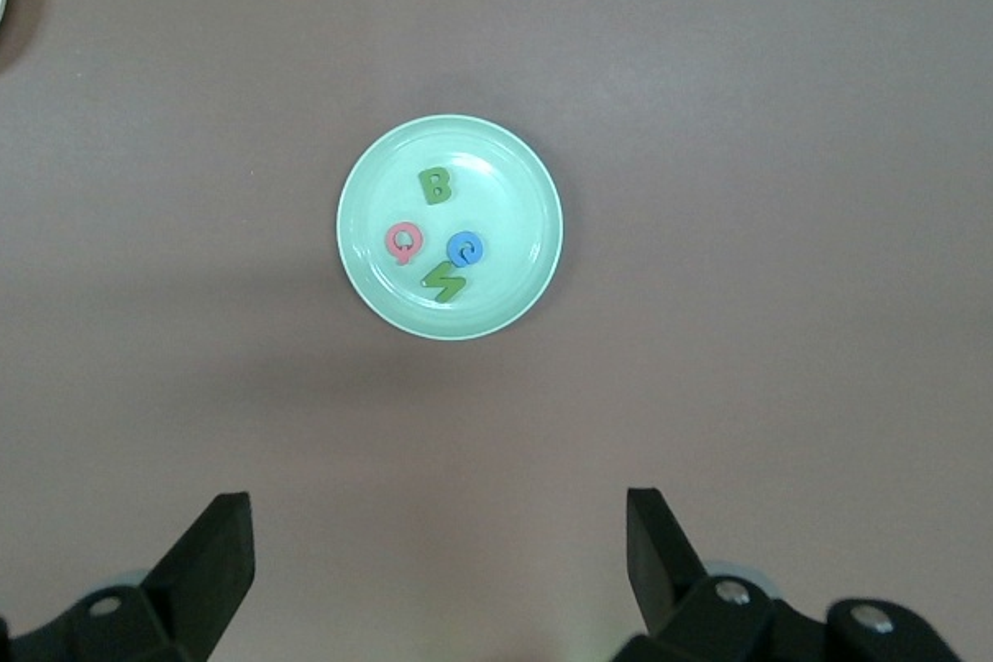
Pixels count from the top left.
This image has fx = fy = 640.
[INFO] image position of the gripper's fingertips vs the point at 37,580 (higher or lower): higher
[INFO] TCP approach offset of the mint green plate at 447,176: 0.421 m
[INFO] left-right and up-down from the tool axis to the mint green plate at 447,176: left by 0.016 m / up by 0.096 m
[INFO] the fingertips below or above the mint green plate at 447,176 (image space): below
